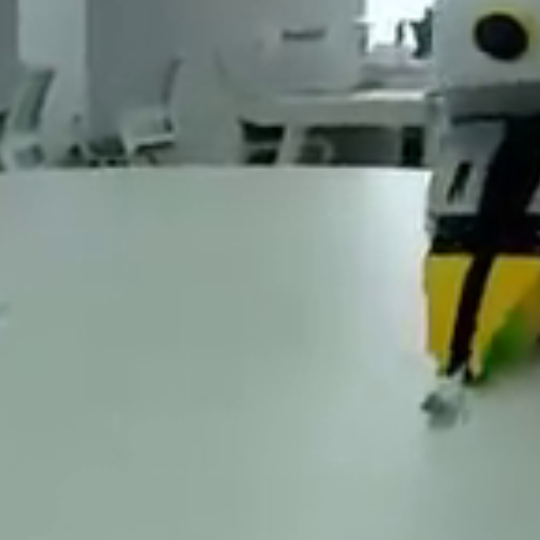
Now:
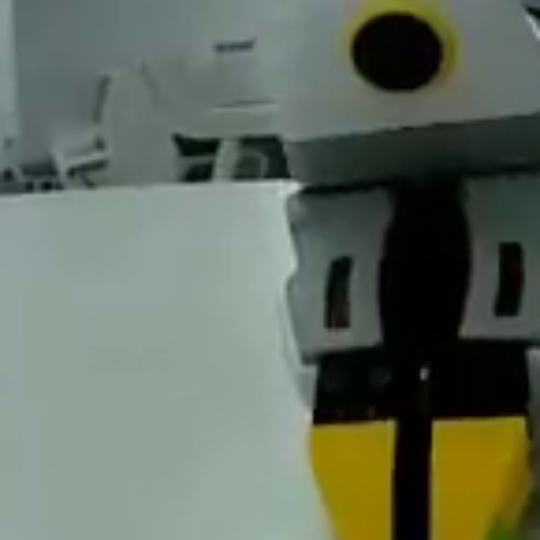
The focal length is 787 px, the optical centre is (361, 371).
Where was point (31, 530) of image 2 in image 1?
[72, 449]
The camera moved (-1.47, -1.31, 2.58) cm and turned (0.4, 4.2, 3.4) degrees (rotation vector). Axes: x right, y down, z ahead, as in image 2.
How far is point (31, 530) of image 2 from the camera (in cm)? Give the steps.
In image 1: (72, 449)
Lens distortion: too large to triangulate
Depth by eye: about 21.4 cm
